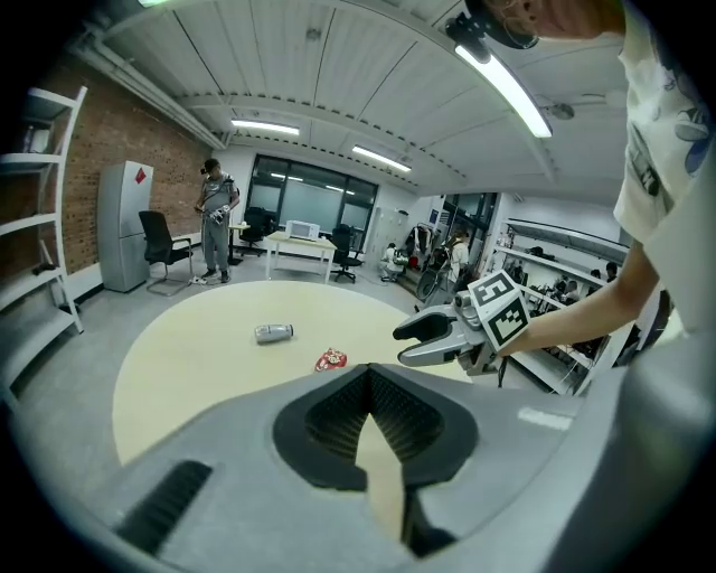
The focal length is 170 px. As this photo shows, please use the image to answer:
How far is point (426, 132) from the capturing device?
6.511 ft

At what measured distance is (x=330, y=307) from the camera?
69.6 centimetres

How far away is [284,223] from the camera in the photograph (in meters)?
4.218

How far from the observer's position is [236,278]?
226.9 cm

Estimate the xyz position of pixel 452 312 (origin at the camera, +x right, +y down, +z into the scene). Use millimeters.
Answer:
(144, 45, 251)

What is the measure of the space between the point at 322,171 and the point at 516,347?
5.201 m

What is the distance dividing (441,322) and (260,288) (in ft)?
2.329

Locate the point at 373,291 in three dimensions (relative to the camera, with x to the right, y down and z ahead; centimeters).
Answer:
(20.8, 13.2, 328.9)

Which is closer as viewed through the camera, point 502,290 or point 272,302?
point 502,290

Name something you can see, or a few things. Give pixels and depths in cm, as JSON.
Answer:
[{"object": "person", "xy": [216, 223], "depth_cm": 175.0}, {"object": "can", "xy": [273, 332], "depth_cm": 41.1}, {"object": "wrapper", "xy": [330, 359], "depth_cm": 39.1}]

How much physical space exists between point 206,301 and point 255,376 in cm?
37.9

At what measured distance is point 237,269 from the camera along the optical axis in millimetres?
2613

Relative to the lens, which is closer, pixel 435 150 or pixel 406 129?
pixel 406 129

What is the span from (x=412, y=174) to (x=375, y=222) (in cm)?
161.3

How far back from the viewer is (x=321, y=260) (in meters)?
3.393

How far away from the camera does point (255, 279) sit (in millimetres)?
2436

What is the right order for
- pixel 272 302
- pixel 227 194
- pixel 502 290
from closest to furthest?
pixel 502 290
pixel 272 302
pixel 227 194

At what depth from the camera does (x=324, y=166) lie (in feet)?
12.923
